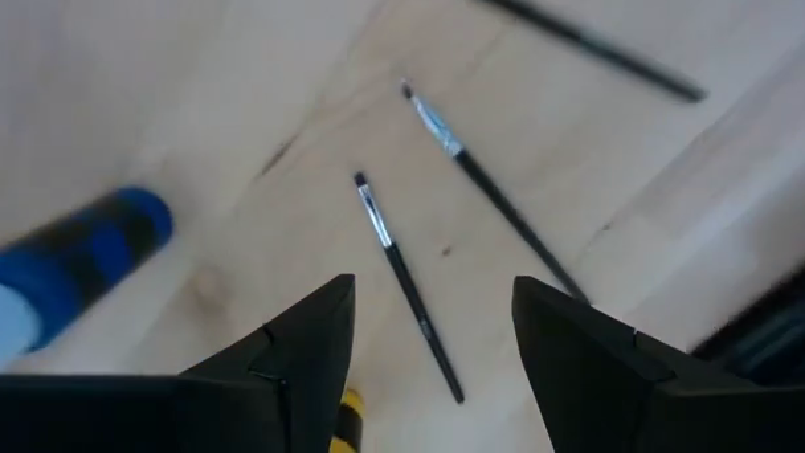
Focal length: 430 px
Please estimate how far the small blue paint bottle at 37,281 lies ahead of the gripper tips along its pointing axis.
1.8 cm
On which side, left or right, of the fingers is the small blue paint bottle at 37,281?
Left
